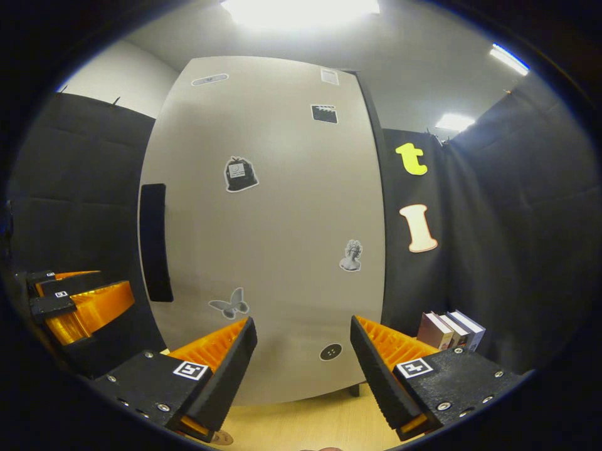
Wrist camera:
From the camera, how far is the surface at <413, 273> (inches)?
about 33.2 inches
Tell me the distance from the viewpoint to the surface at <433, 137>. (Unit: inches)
about 44.1 inches
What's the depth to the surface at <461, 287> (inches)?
about 27.9 inches
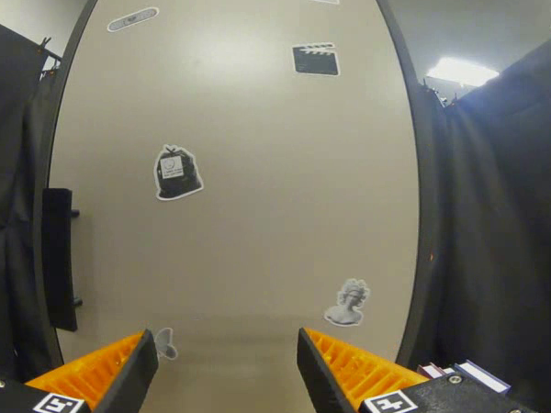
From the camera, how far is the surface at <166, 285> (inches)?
about 9.0 inches
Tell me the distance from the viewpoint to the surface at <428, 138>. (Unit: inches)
about 9.8 inches
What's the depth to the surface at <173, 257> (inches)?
about 9.1 inches
